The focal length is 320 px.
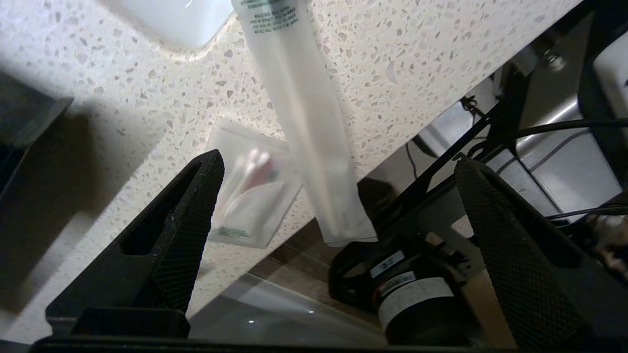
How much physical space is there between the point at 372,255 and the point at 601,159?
0.707 feet

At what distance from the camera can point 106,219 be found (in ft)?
0.73

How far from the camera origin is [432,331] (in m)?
0.27

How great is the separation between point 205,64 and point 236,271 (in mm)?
178

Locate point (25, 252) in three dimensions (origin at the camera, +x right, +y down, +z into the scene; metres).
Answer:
(-0.208, 0.054, 0.230)

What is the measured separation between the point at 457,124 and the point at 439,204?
0.239ft

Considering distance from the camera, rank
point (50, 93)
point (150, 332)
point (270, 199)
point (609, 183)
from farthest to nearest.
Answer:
point (609, 183), point (270, 199), point (50, 93), point (150, 332)

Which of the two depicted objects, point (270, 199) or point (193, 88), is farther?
point (270, 199)

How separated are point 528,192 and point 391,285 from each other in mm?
153

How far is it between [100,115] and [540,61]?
0.33m

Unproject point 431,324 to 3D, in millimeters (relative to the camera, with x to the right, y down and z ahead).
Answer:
(101, 125, 271)

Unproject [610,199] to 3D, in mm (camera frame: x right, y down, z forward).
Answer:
(290, 22, 310)

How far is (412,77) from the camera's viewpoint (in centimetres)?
18.7

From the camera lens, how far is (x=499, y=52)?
0.606 feet

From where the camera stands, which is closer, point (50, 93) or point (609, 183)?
point (50, 93)

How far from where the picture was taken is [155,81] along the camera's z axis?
0.17 m

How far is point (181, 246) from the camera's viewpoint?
89mm

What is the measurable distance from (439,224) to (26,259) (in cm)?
34.0

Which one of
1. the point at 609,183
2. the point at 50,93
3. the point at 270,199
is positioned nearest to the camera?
the point at 50,93

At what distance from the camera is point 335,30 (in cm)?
16.6

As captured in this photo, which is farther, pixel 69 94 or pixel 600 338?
pixel 69 94

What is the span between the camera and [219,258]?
263mm

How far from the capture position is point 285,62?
163 millimetres
